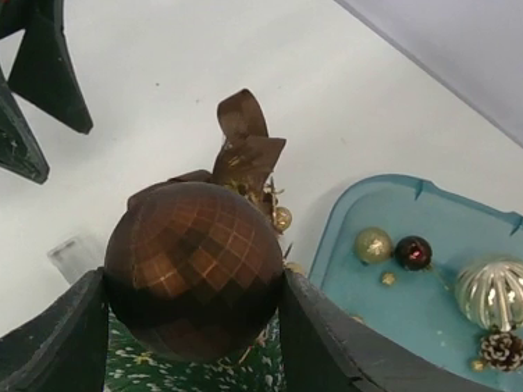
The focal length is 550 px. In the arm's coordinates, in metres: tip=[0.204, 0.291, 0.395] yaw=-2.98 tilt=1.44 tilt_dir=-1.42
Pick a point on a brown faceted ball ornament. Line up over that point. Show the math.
Brown faceted ball ornament: at (195, 257)
Where the gripper would land: (195, 281)
Error right in the picture ≈ 0.000 m
Error up in the picture ≈ -0.003 m
Picture right, in the arm's axes = (cos(yaw), sin(yaw)) = (cos(-2.98), sin(-2.98)) = (-0.987, -0.161)
Picture up, in the arm's axes = (-sin(yaw), cos(yaw)) = (0.161, -0.987)
Move = error right · picture right + error up · picture up = 0.000 · (-0.987, -0.161) + (-0.003) · (0.161, -0.987) = (0.000, 0.003) m
New position = tip + move = (0.204, 0.291) + (0.000, 0.003) = (0.204, 0.294) m
Length of the move = √(0.000² + 0.003²) = 0.003 m
Lined up before moving (within 0.02 m)? 0.003 < 0.02, so yes
